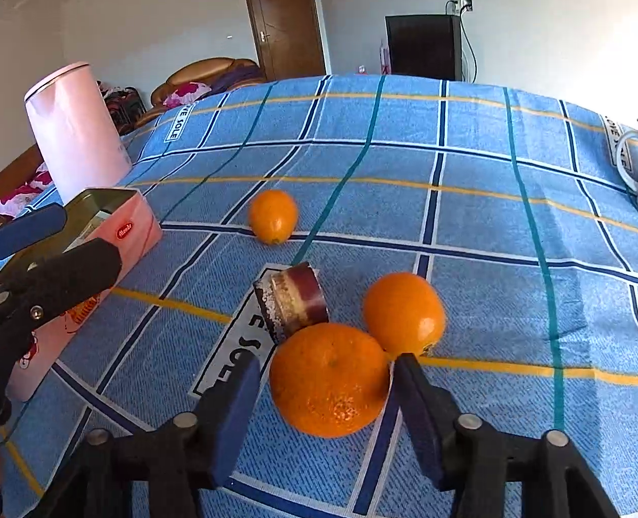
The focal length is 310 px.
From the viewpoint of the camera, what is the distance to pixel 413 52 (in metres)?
1.485

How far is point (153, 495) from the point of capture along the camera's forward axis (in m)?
0.043

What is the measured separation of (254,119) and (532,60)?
1.264 meters

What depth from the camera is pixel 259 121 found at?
0.377 metres

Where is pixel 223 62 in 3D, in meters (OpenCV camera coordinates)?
(-1.167, -2.407, 3.137)

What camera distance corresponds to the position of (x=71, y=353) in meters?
0.166

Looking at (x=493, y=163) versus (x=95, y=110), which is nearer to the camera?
(x=493, y=163)

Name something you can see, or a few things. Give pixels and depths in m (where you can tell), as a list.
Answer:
- blue checked cloth [474, 214]: 0.208 m
- pink cylindrical jug [72, 132]
- small dark-red can [293, 303]: 0.137 m

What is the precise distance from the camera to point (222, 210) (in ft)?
0.854

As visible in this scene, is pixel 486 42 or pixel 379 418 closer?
pixel 379 418

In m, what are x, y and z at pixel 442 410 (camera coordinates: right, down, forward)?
(0.034, 0.042, 0.074)

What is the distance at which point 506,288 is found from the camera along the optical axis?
152 mm

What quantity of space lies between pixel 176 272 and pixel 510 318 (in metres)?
0.214

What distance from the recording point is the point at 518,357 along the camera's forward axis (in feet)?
0.397

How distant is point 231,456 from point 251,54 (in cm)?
448.8

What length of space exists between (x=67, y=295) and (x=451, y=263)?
18.9cm

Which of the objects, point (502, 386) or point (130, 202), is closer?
point (502, 386)

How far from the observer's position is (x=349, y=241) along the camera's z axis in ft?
0.676
